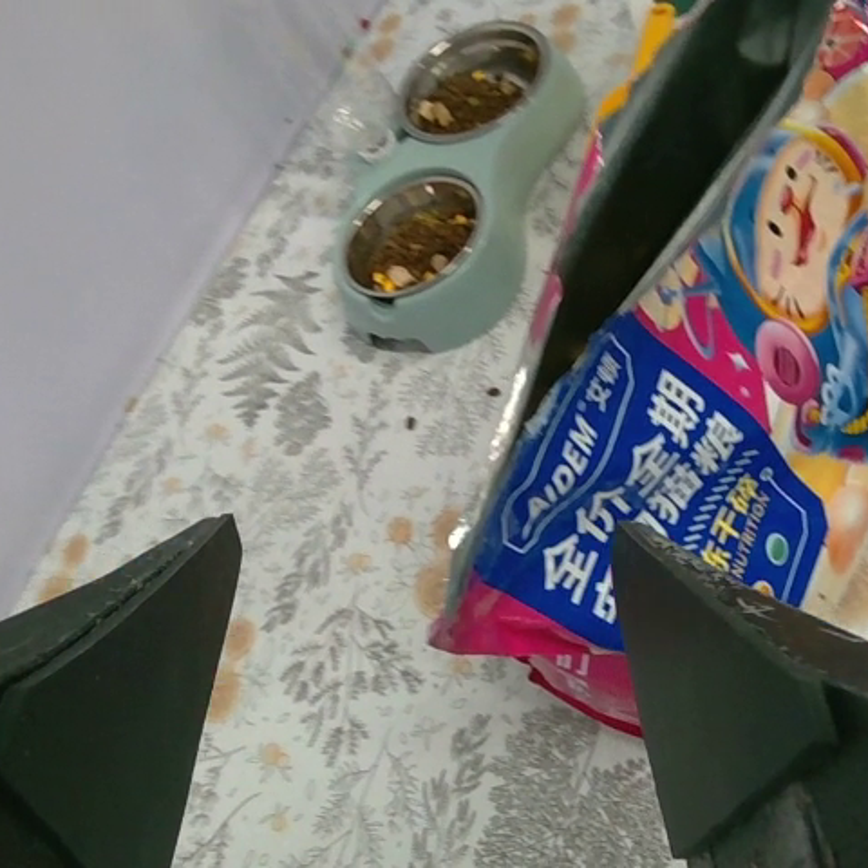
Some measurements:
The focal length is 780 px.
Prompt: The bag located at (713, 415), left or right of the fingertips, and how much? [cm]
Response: I'd say 9.7 cm to the right.

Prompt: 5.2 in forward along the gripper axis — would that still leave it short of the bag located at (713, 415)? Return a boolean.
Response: false

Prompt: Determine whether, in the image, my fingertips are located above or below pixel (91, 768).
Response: In the image, the fingertips are above pixel (91, 768).

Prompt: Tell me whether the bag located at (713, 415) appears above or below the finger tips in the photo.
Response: The bag located at (713, 415) appears above the finger tips in the photo.

